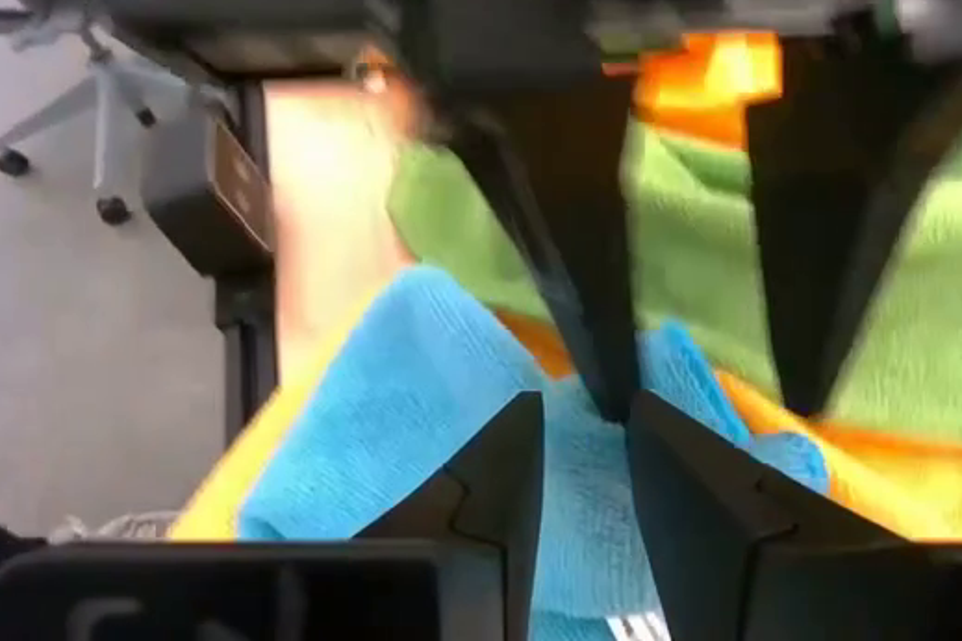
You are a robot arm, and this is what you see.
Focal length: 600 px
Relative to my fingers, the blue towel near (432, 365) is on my left.
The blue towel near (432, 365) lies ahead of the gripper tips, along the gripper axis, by 66 mm.
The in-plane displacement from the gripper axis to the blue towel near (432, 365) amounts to 41 mm to the left and 22 mm down.
